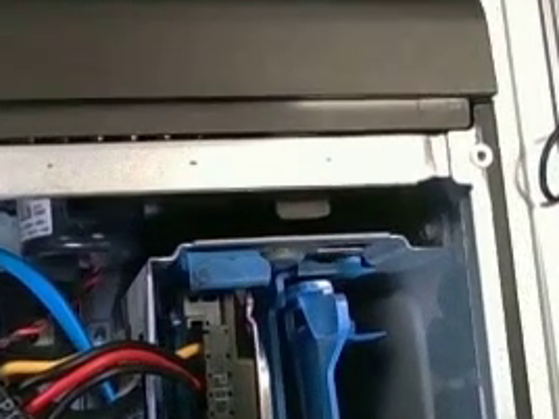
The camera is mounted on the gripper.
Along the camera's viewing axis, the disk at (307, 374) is 20.8 cm out.
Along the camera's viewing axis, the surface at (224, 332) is 17.8 cm out.
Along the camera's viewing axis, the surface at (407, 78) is 18.0 cm out.
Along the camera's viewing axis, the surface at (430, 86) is 18.1 cm out.
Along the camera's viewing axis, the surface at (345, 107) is 17.7 cm out.
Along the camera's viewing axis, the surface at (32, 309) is 21.3 cm out.
